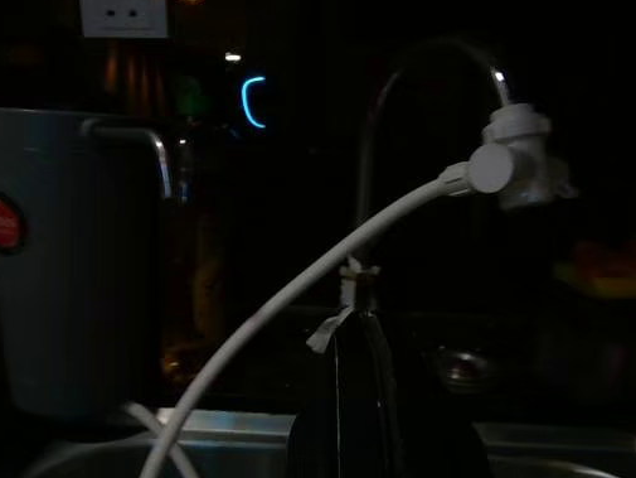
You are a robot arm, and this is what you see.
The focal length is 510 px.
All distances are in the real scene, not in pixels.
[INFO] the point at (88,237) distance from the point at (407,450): 0.37 metres
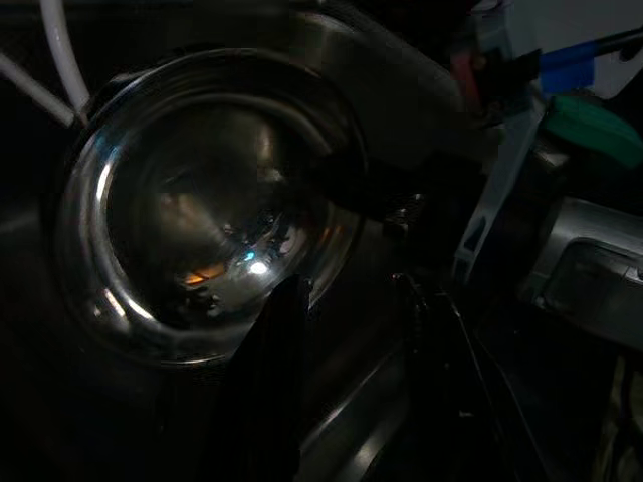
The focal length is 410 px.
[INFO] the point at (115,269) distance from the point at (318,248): 0.10 metres
